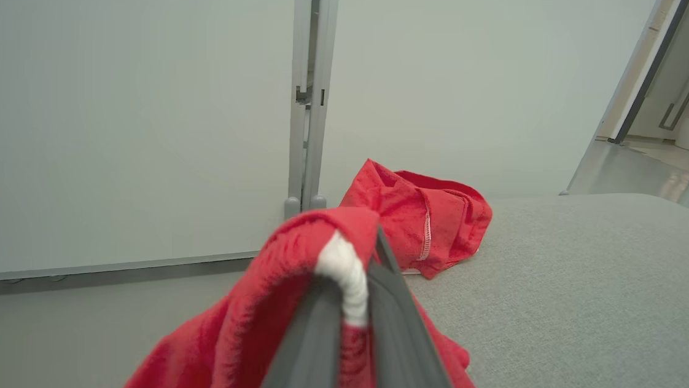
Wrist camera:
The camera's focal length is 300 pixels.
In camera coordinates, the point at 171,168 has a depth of 64 centimeters.
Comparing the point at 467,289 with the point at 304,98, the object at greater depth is the point at 304,98.
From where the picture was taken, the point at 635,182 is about 236 centimeters away.
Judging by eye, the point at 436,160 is 85 centimeters from the camera.
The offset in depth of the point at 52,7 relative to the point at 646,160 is -246 centimeters.
